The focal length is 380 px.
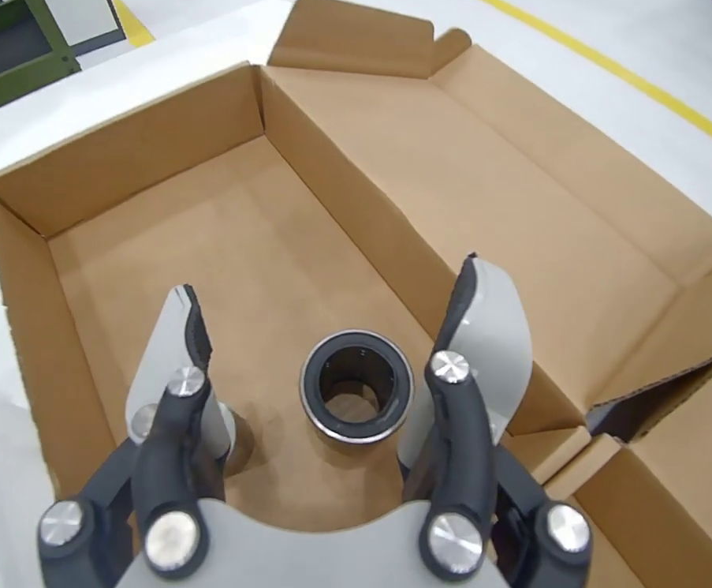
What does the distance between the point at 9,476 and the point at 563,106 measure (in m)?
0.53

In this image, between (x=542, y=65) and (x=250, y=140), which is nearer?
(x=250, y=140)

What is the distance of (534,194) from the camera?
29.6 cm

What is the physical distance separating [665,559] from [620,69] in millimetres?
1862

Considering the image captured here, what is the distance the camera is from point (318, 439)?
0.742ft

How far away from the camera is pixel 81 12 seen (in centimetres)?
132.4

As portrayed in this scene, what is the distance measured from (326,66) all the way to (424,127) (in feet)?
0.34

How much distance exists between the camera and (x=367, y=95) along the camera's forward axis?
1.014 ft

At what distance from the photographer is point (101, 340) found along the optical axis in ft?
0.81

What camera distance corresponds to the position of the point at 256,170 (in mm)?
313

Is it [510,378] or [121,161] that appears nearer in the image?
[510,378]

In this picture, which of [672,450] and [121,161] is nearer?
[672,450]

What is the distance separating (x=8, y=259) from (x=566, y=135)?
45.4 cm

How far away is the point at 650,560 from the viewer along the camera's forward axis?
192 mm

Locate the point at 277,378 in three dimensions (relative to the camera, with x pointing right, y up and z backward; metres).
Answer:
(-0.052, -0.054, -0.241)

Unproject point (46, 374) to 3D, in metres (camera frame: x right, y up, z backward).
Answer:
(-0.166, -0.043, -0.186)

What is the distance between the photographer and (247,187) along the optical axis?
12.02 inches

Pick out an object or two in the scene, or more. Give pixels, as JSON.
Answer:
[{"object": "dark metal ring", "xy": [356, 386]}]
